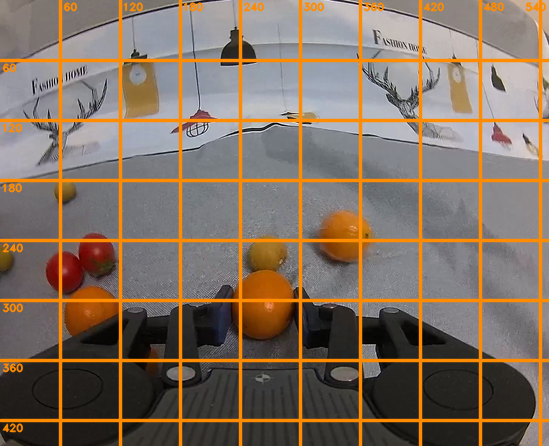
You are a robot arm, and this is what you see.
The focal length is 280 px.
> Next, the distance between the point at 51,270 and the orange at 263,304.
157 millimeters
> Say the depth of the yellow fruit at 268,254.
180 millimeters
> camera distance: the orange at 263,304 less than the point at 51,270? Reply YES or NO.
YES
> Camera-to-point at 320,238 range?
193 millimeters
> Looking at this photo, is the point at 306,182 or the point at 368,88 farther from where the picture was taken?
the point at 368,88
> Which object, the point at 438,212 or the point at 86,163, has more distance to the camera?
the point at 86,163
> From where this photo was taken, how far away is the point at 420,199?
242 millimeters
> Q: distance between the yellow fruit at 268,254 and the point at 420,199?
164 millimeters
